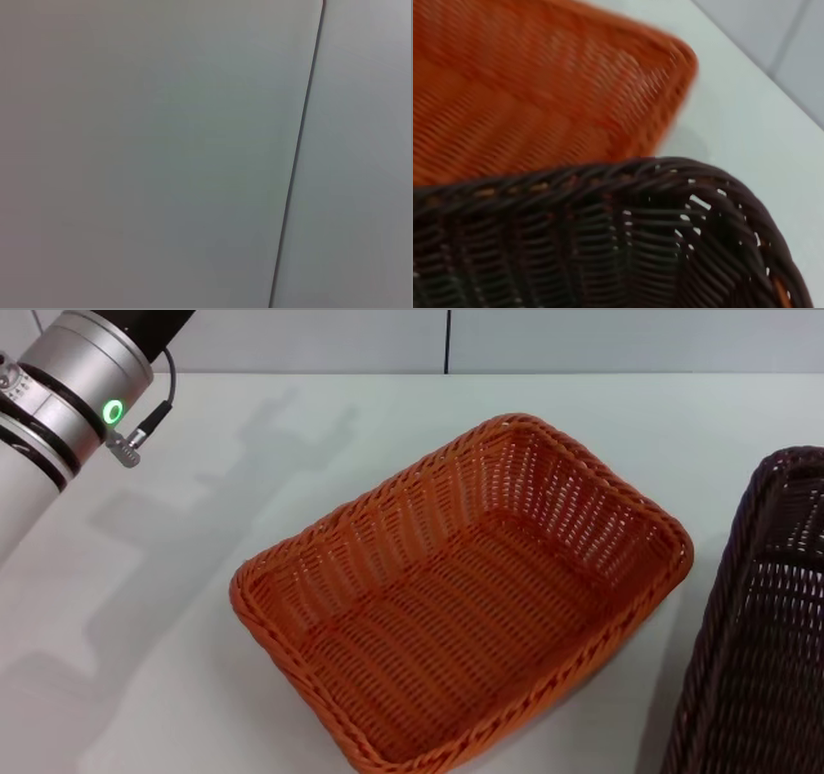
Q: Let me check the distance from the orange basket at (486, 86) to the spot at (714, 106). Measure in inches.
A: The Euclidean distance from the orange basket at (486, 86) to the spot at (714, 106) measures 8.1 inches.
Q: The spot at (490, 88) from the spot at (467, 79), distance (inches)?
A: The 3D distance between the spot at (490, 88) and the spot at (467, 79) comes to 0.8 inches.
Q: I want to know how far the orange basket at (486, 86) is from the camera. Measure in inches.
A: From where the picture was taken, the orange basket at (486, 86) is about 18.6 inches away.
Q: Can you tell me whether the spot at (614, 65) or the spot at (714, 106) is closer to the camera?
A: The nearer to the camera, of the spot at (614, 65) and the spot at (714, 106), is the spot at (614, 65).
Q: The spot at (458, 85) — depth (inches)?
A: Looking through the camera, the spot at (458, 85) is about 18.3 inches away.
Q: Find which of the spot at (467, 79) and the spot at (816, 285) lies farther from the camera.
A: Out of the spot at (467, 79) and the spot at (816, 285), the one further from the camera is the spot at (467, 79).
